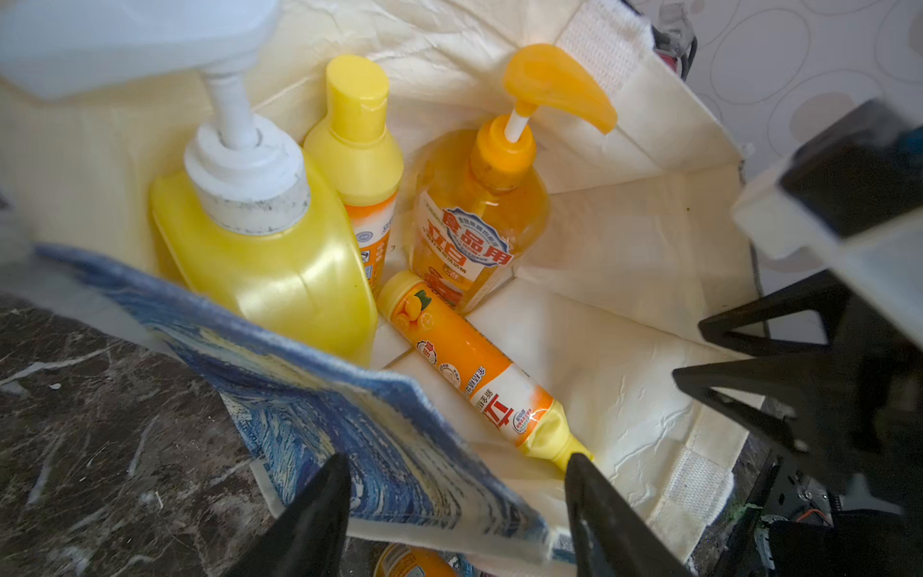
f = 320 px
Input: Vertically, in the tool's frame, how far is it from the tool tip's line to the big yellow bottle near 482,197? Use m.
Output: According to the wrist camera, the big yellow bottle near 482,197 sits relative to the claw's center line at 0.042m up.
Input: gripper has to go right for the small bottle near 507,397? Yes or no?
Output: Yes.
Input: Looking at the image, how far left or right of the fingertips is the big yellow bottle near 482,197? Use m.
Output: Seen from the wrist camera, the big yellow bottle near 482,197 is offset from the fingertips by 0.016m right.
Input: What is the forward (approach-axis) distance from the jaw tips to the small bottle near 507,397? Use m.
Output: To be level with the small bottle near 507,397, the gripper must still advance 0.145m.
Input: How far should the end effector advance along its axis to be level with the big yellow bottle near 482,197? Use m.
Output: The remaining forward travel before the fingers are even with the big yellow bottle near 482,197 is 0.151m.
